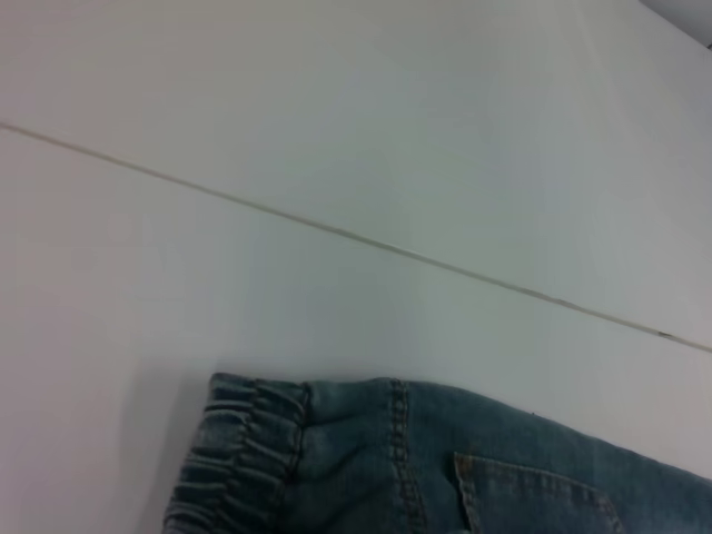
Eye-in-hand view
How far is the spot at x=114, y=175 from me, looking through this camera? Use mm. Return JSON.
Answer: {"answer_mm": 312}
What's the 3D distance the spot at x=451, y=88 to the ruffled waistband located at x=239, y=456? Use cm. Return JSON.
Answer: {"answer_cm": 35.8}
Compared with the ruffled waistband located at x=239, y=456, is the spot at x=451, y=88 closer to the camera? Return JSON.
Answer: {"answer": false}
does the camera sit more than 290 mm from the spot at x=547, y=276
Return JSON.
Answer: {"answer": true}
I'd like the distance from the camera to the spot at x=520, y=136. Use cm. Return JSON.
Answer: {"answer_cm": 54.8}
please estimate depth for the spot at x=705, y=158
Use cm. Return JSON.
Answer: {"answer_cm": 76.6}
